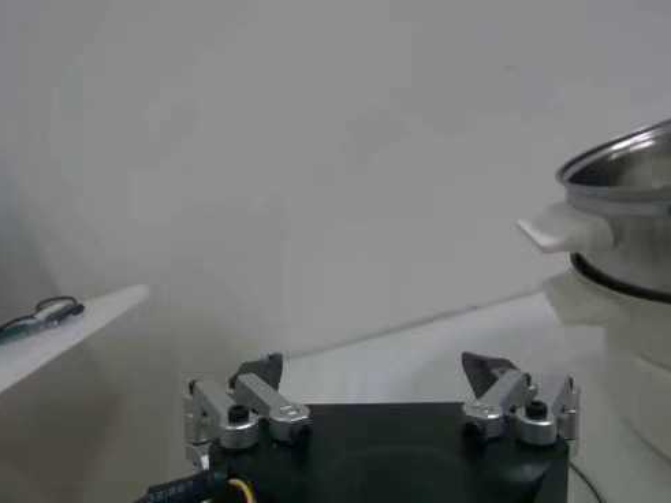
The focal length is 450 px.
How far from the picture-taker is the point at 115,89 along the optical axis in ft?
2.201

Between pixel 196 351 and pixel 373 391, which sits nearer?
pixel 373 391

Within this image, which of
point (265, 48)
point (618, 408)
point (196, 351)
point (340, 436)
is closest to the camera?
point (340, 436)

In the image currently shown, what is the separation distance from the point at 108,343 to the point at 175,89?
445 mm

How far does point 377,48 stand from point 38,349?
0.547 meters

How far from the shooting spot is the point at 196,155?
68.3 centimetres

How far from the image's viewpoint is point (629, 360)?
0.324m

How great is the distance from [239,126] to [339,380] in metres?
0.393

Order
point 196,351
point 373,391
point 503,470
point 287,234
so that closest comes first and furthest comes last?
point 503,470 → point 373,391 → point 287,234 → point 196,351

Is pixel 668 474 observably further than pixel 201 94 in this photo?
No

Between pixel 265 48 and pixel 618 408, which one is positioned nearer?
pixel 618 408

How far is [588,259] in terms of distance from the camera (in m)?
0.336

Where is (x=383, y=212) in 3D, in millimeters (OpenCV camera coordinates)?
(72, -58, 675)

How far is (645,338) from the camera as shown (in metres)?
0.294

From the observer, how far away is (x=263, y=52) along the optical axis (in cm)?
63.4

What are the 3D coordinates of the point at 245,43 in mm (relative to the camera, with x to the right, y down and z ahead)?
(-126, -292, 634)

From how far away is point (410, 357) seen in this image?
620 millimetres

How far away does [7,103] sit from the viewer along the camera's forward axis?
695 mm

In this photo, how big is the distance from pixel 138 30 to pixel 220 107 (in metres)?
0.154

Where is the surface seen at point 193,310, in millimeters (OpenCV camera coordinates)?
(-235, 99, 752)

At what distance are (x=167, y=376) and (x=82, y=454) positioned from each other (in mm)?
257

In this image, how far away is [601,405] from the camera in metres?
0.406

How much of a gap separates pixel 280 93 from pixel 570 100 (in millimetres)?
403
